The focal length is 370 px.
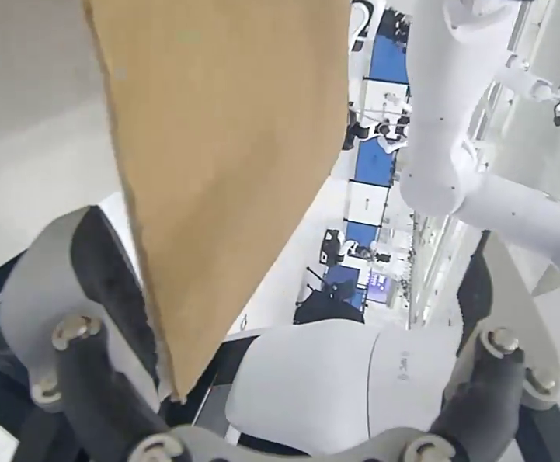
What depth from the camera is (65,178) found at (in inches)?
9.70

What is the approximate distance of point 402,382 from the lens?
39.3cm

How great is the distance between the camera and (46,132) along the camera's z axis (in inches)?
8.86

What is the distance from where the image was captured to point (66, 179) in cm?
24.7

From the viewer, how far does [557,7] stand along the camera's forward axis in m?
5.95

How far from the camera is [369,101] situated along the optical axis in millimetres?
6043

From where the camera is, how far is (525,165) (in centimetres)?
763.4

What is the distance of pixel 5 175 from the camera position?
204 mm
